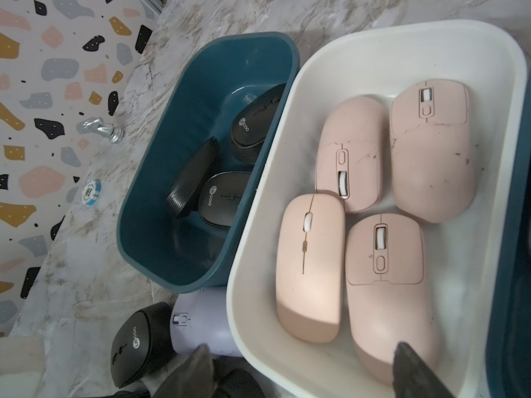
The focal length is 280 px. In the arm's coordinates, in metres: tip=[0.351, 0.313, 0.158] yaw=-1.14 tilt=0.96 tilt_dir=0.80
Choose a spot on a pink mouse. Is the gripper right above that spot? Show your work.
Pink mouse: at (390, 310)
Spot straight below the gripper: (377, 347)
Gap right in the picture ≈ 0.012 m
Gap up in the picture ≈ 0.021 m
Picture right, in the arm's axes = (cos(yaw), sin(yaw)) = (cos(-1.14), sin(-1.14)) = (0.418, -0.909)
Picture up, in the arm's axes = (-sin(yaw), cos(yaw)) = (0.909, 0.418)
Move = gap right * picture right + gap up * picture up = 0.012 * (0.418, -0.909) + 0.021 * (0.909, 0.418) = (0.024, -0.002) m
Goal = tip + move = (0.351, 0.313) + (0.024, -0.002) = (0.375, 0.311) m
Distance to move = sqrt(0.024^2 + (-0.002)^2) = 0.024 m
Lined up (within 0.02 m)? 0.024 >= 0.02, so no
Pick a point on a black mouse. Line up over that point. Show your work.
Black mouse: at (249, 127)
Spot straight below the gripper: (377, 347)
Gap right in the picture ≈ -0.112 m
Gap up in the picture ≈ 0.194 m
Picture right, in the arm's axes = (cos(yaw), sin(yaw)) = (cos(-1.14), sin(-1.14)) = (0.418, -0.909)
Picture up, in the arm's axes = (-sin(yaw), cos(yaw)) = (0.909, 0.418)
Move = gap right * picture right + gap up * picture up = -0.112 * (0.418, -0.909) + 0.194 * (0.909, 0.418) = (0.130, 0.183) m
Goal = tip + move = (0.351, 0.313) + (0.130, 0.183) = (0.481, 0.496) m
Distance to move = sqrt(0.130^2 + 0.183^2) = 0.224 m
Lined up already (within 0.02 m)? 0.224 >= 0.02, so no
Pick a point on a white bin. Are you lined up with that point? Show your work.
White bin: at (371, 63)
Spot straight below the gripper: (377, 347)
Gap right in the picture ≈ 0.020 m (as if seen from straight overhead; perspective puts the point's pixel left of the landing spot)
Gap up in the picture ≈ 0.206 m
Picture right, in the arm's axes = (cos(yaw), sin(yaw)) = (cos(-1.14), sin(-1.14)) = (0.418, -0.909)
Picture up, in the arm's axes = (-sin(yaw), cos(yaw)) = (0.909, 0.418)
Move = gap right * picture right + gap up * picture up = 0.020 * (0.418, -0.909) + 0.206 * (0.909, 0.418) = (0.196, 0.068) m
Goal = tip + move = (0.351, 0.313) + (0.196, 0.068) = (0.547, 0.381) m
Distance to move = sqrt(0.196^2 + 0.068^2) = 0.207 m
Lined up (within 0.02 m)? 0.207 >= 0.02, so no
